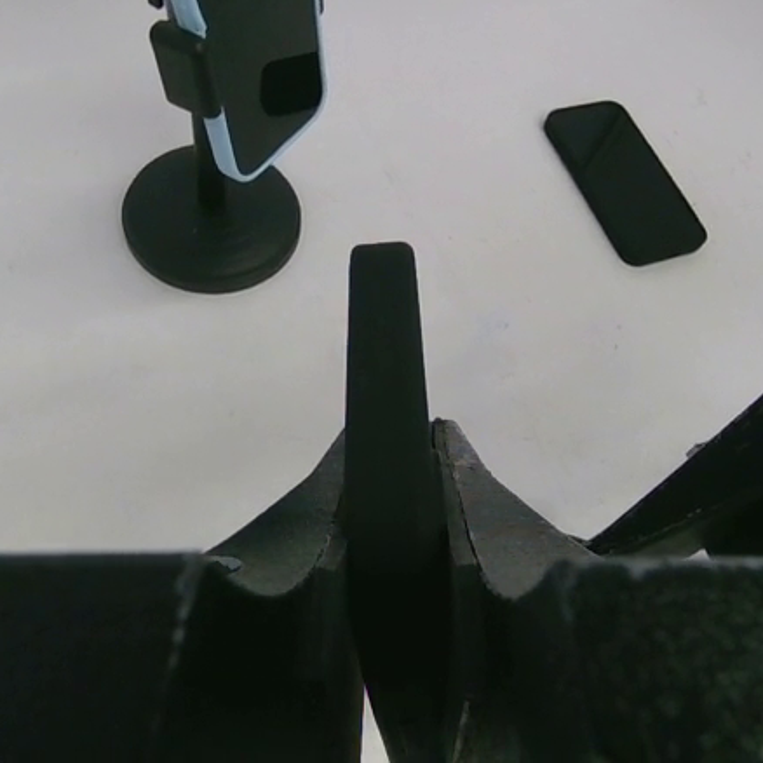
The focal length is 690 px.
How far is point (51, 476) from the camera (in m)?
0.358
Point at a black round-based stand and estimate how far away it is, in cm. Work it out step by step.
Pixel: (208, 232)
Endpoints: (140, 172), (282, 267)
Span in the image = √((282 - 140)² + (267 - 172)²) = 171 px
Actual span ≈ 11.1 cm
Depth = focal length · actual span / span in the image = 690 · 11.1 / 171 = 44.8 cm
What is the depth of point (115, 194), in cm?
44.6
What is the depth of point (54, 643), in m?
0.031
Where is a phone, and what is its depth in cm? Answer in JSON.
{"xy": [634, 197], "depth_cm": 52.3}
